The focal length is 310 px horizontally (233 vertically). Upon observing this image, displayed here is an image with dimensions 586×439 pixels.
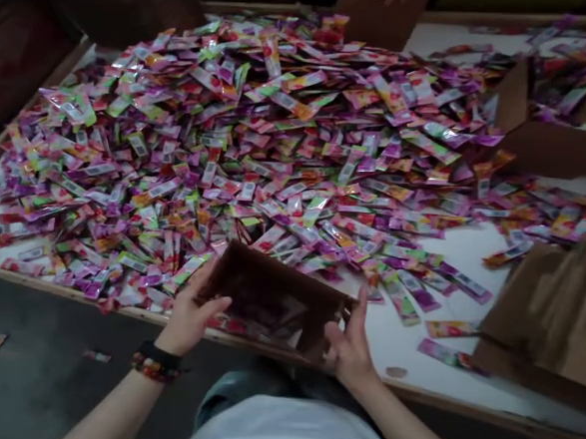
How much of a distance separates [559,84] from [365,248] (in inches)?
20.57

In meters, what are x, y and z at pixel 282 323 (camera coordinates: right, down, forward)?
(-0.026, 0.260, 0.600)

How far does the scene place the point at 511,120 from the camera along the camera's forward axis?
2.006ft

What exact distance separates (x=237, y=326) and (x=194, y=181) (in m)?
0.385

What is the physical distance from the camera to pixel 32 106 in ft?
2.469

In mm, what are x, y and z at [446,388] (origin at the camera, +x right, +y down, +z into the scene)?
(247, 375, 580)

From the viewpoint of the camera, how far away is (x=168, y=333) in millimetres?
353

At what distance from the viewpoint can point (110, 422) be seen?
0.943ft

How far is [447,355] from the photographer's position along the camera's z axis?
60.0 cm

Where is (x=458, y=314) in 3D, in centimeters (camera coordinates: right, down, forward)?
(29.1, 22.8, 63.2)

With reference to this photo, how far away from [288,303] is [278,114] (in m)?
0.490

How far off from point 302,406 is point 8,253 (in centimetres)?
75.3

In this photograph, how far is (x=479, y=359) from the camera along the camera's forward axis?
59.3 centimetres

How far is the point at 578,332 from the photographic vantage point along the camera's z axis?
469 mm

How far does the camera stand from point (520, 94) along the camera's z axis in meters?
0.605

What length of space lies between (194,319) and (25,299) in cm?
138.5

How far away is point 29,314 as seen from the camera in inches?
47.03

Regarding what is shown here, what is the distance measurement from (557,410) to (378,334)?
0.968 feet
